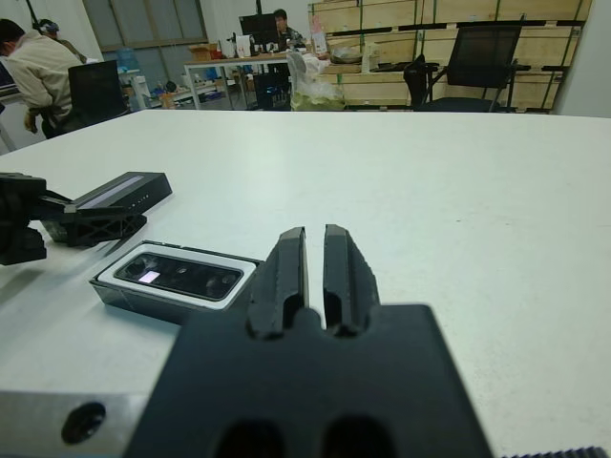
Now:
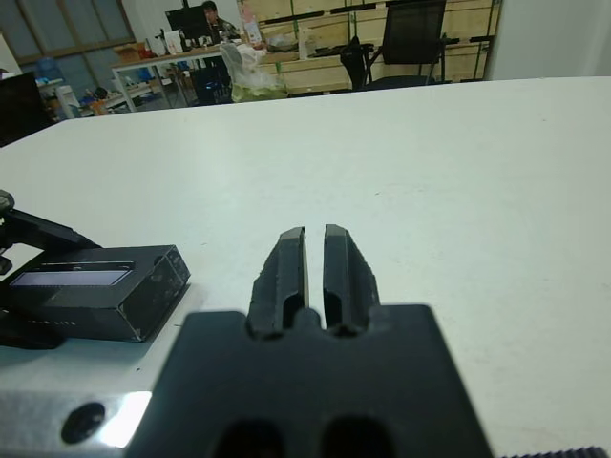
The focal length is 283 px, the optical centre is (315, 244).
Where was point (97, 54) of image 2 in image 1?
[172, 50]
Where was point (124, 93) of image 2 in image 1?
[192, 89]
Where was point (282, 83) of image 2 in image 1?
[340, 94]
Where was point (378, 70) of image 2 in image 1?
[440, 89]
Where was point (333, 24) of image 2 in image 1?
[400, 40]
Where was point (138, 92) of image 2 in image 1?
[204, 89]
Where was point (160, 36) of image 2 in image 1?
[232, 39]
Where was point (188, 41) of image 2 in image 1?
[257, 46]
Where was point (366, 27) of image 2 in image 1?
[433, 46]
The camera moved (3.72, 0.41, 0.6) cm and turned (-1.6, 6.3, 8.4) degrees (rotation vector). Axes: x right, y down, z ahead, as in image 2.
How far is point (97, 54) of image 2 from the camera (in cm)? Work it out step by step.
In image 1: (172, 50)
Lens distortion: small
With the camera's turn undone = (172, 50) rotated by (1.6, -6.3, -8.4) degrees = (96, 51)
Parallax in y = 51 - 54 = -3 px, too small to triangulate
Estimated depth ≈ 365.0 cm
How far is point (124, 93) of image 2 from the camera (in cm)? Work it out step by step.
In image 1: (192, 89)
Lens distortion: small
With the camera's turn undone = (192, 89) rotated by (1.6, -6.3, -8.4) degrees = (126, 92)
Parallax in x = 126 - 124 = 2 px, too small to triangulate
Estimated depth ≈ 319.2 cm
